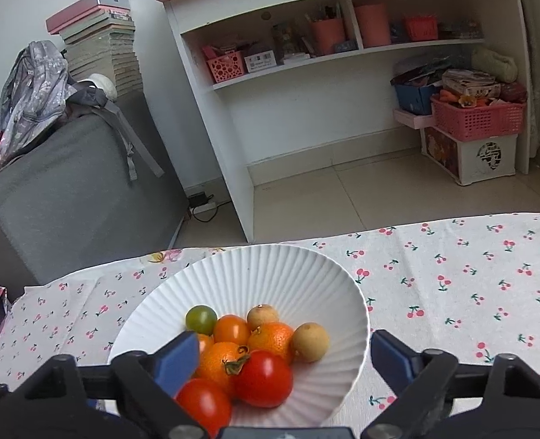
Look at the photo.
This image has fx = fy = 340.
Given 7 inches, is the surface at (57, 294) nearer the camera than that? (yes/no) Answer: no
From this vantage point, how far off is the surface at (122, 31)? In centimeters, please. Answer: 88.1 centimeters
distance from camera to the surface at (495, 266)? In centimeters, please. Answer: 24.9 centimeters
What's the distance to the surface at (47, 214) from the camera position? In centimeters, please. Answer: 52.0 centimeters
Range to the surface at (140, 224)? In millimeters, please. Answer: 866 millimeters
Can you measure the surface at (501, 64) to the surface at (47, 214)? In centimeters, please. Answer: 122.4 centimeters
